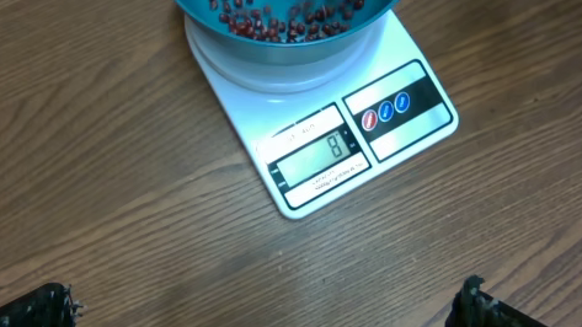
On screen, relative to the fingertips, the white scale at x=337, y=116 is higher.
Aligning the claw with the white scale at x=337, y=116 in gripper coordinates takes 5.2cm to the right and 2.5cm down.
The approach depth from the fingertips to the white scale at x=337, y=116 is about 21.0cm.
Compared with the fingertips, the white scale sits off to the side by 5.2cm to the right.
